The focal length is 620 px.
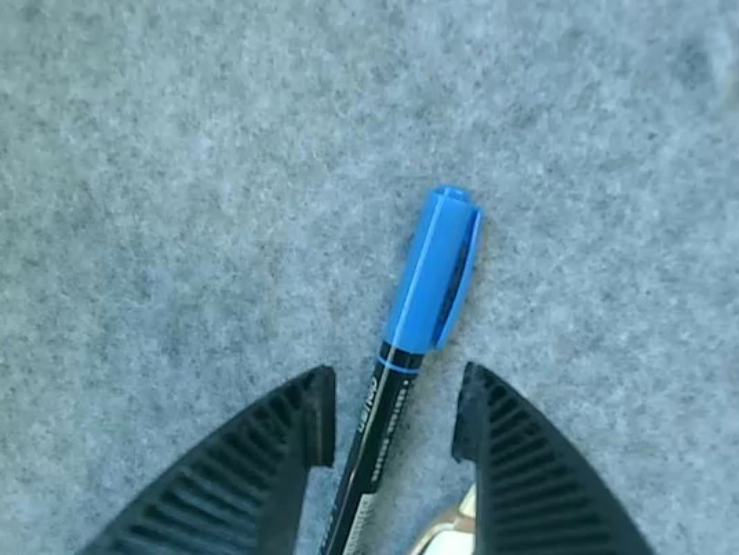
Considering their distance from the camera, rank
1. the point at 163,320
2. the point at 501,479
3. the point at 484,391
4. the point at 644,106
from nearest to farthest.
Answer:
the point at 501,479 → the point at 484,391 → the point at 644,106 → the point at 163,320

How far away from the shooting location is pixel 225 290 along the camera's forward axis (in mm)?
174

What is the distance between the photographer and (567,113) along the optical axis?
14.3cm

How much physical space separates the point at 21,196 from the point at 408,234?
119 mm

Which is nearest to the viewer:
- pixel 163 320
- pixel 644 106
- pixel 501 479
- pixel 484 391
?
pixel 501 479

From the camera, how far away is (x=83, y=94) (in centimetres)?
17.7

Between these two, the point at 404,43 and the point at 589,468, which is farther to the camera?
the point at 404,43

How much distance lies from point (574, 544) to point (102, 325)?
0.495 feet

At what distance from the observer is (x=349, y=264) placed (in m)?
0.163

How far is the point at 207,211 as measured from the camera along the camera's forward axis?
0.564ft

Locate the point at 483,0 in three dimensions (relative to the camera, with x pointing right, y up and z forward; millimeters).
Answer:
(27, 65, 145)

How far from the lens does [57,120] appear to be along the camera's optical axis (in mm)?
181

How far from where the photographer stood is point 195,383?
7.15 inches

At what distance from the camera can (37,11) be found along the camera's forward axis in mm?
177

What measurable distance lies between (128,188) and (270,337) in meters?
0.059

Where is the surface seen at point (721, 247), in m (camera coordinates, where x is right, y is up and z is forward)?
(0.079, 0.007, 0.139)

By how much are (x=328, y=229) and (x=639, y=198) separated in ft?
0.249

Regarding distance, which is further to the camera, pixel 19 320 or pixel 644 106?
pixel 19 320

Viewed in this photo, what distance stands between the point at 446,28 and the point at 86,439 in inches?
6.29

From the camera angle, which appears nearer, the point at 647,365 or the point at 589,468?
the point at 589,468

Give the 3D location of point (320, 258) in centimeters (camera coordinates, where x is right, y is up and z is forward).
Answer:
(-1.3, 0.5, 16.5)

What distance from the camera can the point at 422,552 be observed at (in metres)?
0.164

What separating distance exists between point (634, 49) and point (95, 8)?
141 mm
